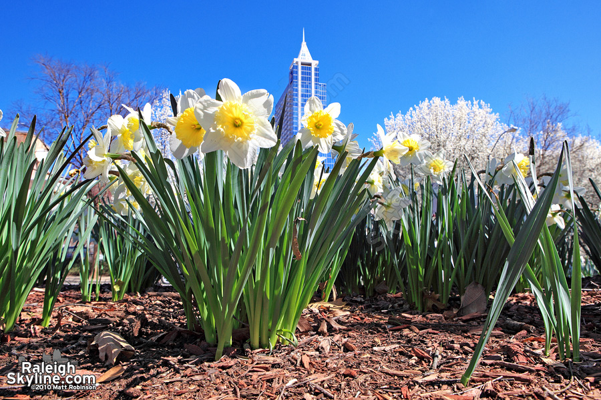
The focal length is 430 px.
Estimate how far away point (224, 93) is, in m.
0.491
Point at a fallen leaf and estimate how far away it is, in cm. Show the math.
Location: (112, 347)
Opposite edges: (94, 339), (133, 355)
Apparent size = √((133 − 94)² + (355 − 339)²) = 42 px
Actual size ≈ 5.4 cm
Distance from the camera = focal length × actual size / apparent size = 430 × 5.4 / 42 = 55.3 cm
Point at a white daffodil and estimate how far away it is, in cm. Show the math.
Location: (236, 123)
Opposite edges: (218, 89), (258, 155)
Apparent size = √((258 − 218)² + (155 − 89)²) = 77 px
Actual size ≈ 8.7 cm
Distance from the camera = focal length × actual size / apparent size = 430 × 8.7 / 77 = 48.6 cm
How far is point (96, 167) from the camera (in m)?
0.570
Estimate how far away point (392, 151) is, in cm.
64.2
